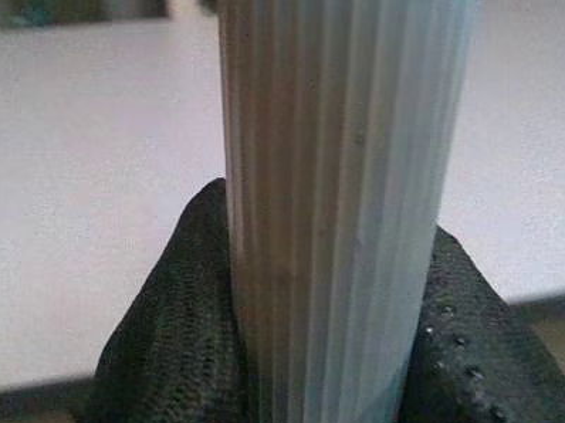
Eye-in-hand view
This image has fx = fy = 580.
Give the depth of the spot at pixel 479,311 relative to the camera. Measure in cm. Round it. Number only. 7
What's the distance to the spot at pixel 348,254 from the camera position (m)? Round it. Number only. 0.06
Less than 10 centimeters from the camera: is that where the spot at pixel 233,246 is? Yes.
